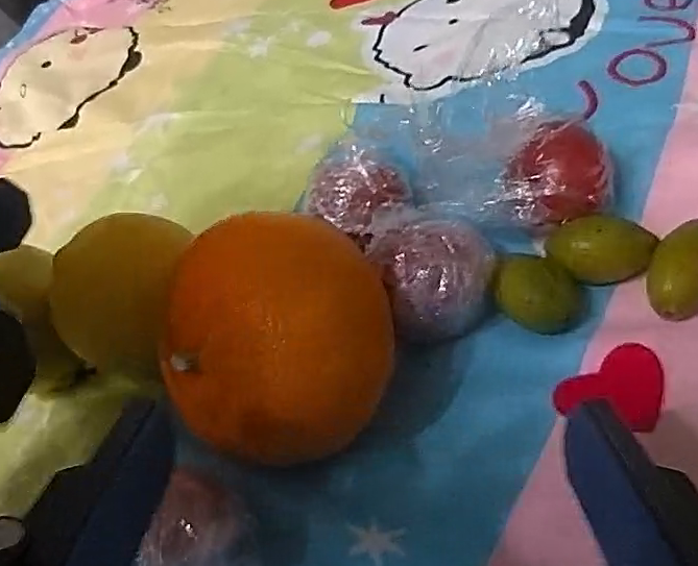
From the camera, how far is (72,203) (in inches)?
11.77

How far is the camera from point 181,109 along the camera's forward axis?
12.33 inches

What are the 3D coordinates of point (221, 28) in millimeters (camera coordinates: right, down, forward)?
(-76, -149, 353)

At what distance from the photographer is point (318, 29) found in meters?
0.31

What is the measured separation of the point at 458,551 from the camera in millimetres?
138

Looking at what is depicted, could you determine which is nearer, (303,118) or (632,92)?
(632,92)

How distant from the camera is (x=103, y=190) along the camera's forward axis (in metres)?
0.29

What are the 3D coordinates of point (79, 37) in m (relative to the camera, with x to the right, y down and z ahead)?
(-0.204, -0.181, 0.428)

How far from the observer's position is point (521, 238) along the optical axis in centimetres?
18.0

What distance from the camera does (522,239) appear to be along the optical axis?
181 mm

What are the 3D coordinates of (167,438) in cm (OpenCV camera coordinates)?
(-3.3, 2.8, 11.1)

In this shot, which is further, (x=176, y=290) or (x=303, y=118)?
(x=303, y=118)

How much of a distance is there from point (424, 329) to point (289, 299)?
0.142 ft

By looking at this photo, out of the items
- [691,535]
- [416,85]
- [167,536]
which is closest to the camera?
[691,535]

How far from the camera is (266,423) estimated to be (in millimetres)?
142

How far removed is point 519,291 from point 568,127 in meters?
0.05

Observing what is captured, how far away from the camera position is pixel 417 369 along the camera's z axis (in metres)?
0.17

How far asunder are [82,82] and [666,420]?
1.259 ft

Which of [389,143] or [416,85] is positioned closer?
[389,143]

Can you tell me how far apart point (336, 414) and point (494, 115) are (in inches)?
5.31

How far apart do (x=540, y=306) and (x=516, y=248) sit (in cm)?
2.7

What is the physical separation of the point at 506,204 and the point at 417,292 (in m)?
0.04

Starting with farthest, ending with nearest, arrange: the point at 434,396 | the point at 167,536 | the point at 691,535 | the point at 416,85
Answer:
the point at 416,85 > the point at 434,396 > the point at 167,536 > the point at 691,535
